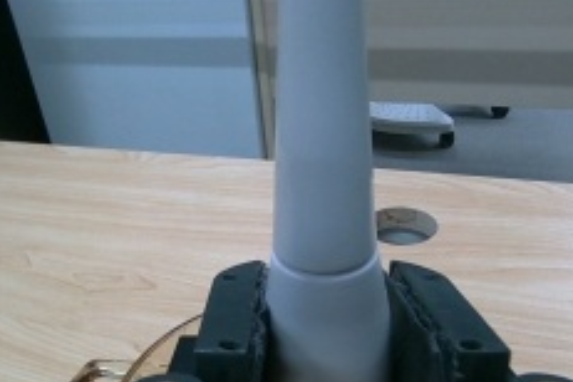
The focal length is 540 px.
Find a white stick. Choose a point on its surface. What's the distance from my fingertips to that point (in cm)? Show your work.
Where the fingertips would meet: at (321, 304), depth ≈ 11.2 cm
White stick: at (326, 291), depth ≈ 8.4 cm
Forward = object depth - fingertip depth = 8.4 - 11.2 = -2.8 cm
Right of the fingertips ≈ -0.2 cm
Down from the fingertips ≈ -0.4 cm
Distance = sqrt(forward^2 + right^2 + down^2) = sqrt((-2.8)^2 + (-0.2)^2 + (-0.4)^2) = 2.8 cm
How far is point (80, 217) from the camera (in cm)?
41.7
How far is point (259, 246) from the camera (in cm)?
36.2
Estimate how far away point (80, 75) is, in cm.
151.4
